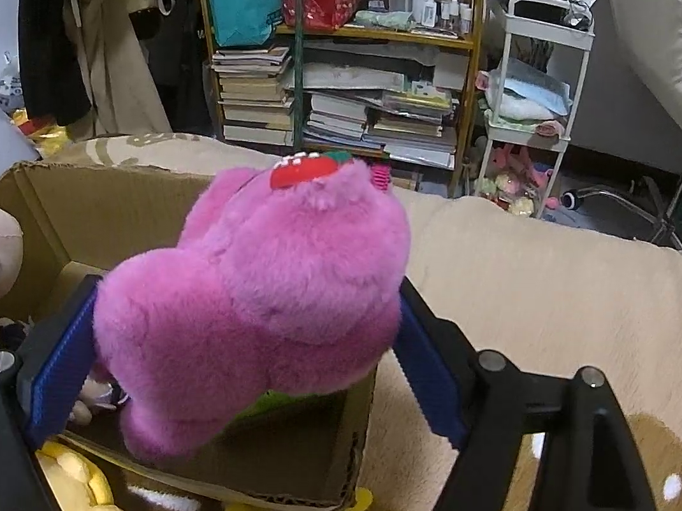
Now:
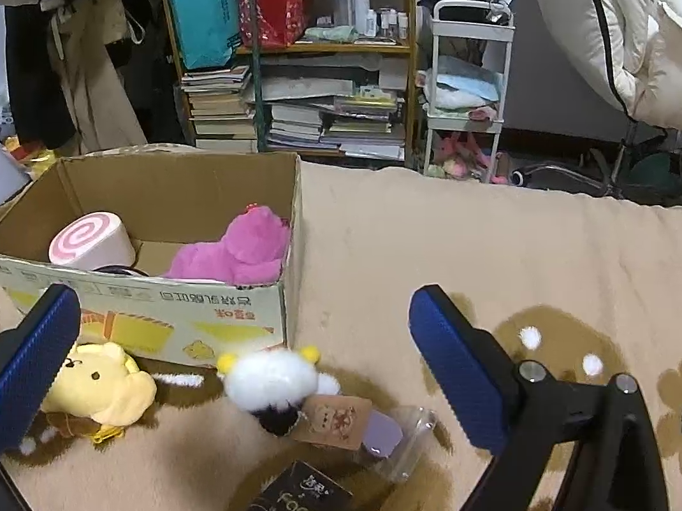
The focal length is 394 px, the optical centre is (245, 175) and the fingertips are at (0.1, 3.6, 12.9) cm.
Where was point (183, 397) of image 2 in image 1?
out of view
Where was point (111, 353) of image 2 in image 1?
[69, 467]
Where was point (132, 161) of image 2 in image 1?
[116, 178]
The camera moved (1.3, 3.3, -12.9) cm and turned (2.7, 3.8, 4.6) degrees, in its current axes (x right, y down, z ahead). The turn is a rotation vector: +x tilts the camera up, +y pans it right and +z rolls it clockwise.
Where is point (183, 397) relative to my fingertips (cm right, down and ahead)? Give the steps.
Same point in image 1: out of view, so can't triangulate
Depth ≈ 26.8 cm
Right of the camera ≈ -4.8 cm
Down from the camera ≈ 17.2 cm
From the fingertips = (right, down, depth) - fingertips = (-4.8, 17.2, 26.8) - (0.1, 3.6, 12.9) = (-4.9, 13.6, 13.9) cm
Would closing now pinch that exact spot? no
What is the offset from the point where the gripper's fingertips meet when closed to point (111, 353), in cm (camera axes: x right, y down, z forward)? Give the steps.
Same point in image 1: (69, 467)
Lens distortion: too large to triangulate
Depth ≈ 26.2 cm
Right of the camera ≈ -10.1 cm
Down from the camera ≈ 13.4 cm
From the fingertips = (right, down, depth) - fingertips = (-10.1, 13.4, 26.2) - (0.1, 3.6, 12.9) = (-10.2, 9.8, 13.3) cm
Would closing now pinch that exact spot? no
